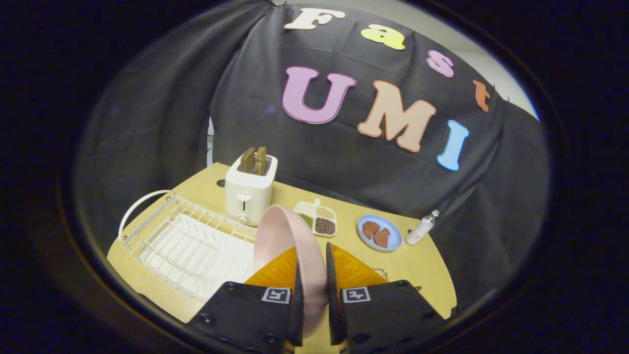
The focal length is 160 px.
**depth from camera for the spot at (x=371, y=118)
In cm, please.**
65.2 centimeters

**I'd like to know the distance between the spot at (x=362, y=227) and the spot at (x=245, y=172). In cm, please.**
46.6 centimeters

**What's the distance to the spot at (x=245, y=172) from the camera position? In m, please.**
0.422 meters

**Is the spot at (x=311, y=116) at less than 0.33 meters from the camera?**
no

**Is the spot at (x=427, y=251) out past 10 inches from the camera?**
yes

